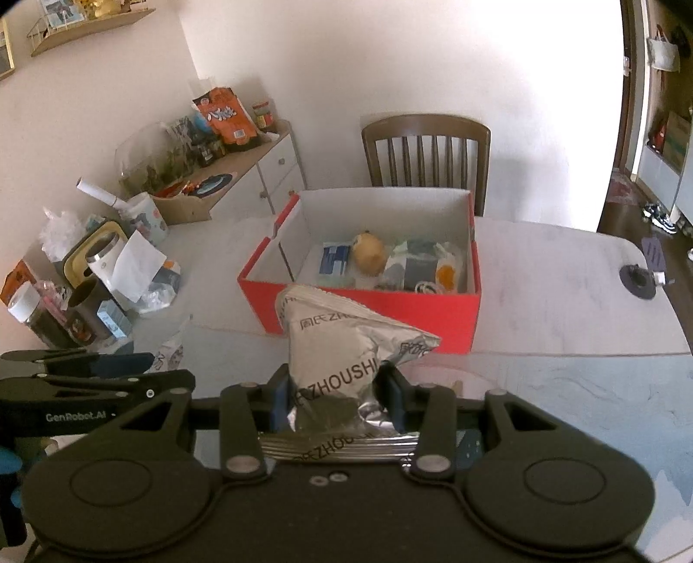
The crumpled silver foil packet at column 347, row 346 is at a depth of 12.8 cm.
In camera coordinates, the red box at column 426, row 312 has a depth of 32.5 cm.
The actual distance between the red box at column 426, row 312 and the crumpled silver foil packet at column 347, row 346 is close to 21.5 cm.
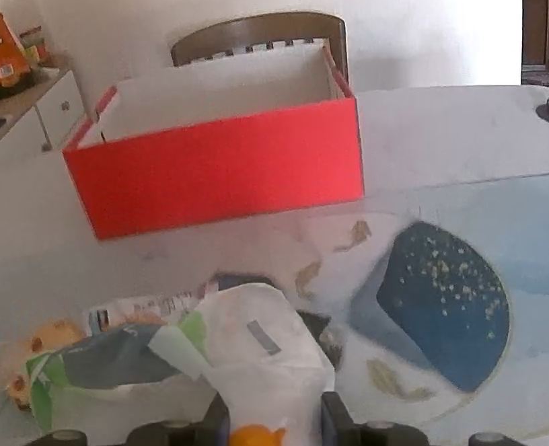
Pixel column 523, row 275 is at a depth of 37.0 cm.
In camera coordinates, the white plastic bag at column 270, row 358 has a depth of 13.2 cm.
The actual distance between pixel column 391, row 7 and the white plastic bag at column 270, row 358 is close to 133.6 cm.
